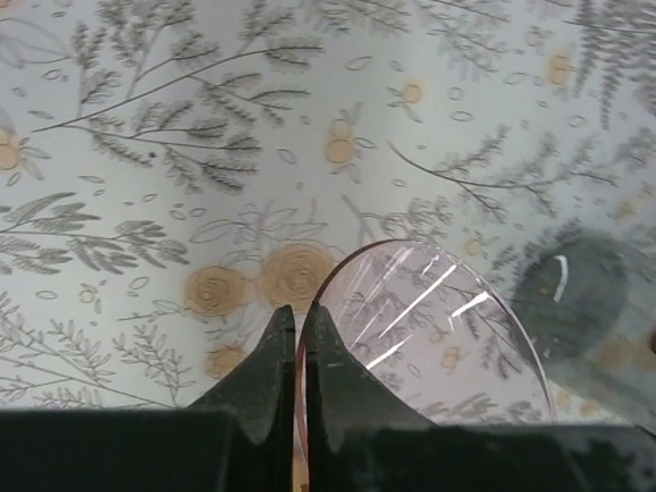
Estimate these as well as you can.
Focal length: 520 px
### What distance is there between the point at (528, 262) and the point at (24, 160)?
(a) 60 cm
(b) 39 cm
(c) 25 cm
(c) 25 cm

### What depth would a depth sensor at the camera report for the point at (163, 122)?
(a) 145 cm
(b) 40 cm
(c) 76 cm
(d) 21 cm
(d) 21 cm

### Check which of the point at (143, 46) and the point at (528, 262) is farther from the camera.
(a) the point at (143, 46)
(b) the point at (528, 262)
(b) the point at (528, 262)

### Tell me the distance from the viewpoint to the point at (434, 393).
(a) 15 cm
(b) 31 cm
(b) 31 cm

